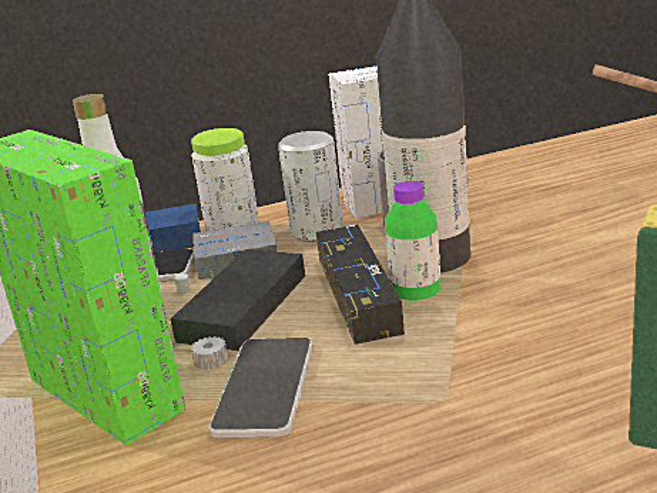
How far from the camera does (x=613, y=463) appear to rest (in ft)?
2.06

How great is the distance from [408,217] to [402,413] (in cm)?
21.8

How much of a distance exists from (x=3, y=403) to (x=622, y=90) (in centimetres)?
190.3

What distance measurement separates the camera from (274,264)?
93.0cm

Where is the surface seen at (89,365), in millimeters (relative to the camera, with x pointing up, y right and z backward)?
(-97, -194, -706)

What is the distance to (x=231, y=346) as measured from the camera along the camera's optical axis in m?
0.83

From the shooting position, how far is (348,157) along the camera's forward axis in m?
1.06

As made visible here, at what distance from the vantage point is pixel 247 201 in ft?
3.42

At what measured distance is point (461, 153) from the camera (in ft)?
2.92

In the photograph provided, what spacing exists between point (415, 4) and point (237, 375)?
1.299ft

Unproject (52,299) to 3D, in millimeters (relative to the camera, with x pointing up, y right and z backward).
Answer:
(-44, -226, -710)

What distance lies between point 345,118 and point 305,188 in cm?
10.3

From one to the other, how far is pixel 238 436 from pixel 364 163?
0.46 metres

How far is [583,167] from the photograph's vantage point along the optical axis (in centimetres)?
116.6

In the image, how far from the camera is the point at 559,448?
2.130 feet

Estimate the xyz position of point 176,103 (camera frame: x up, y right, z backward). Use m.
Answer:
(0.234, -0.249, -1.406)

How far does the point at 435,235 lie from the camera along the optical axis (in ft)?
2.83
